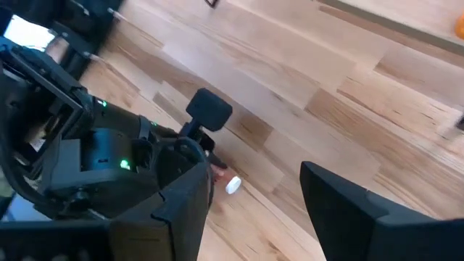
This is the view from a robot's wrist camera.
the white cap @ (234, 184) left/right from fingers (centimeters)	left: 1.5
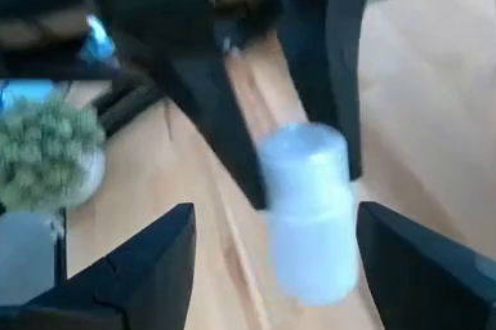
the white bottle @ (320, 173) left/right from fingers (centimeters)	right: 1.3
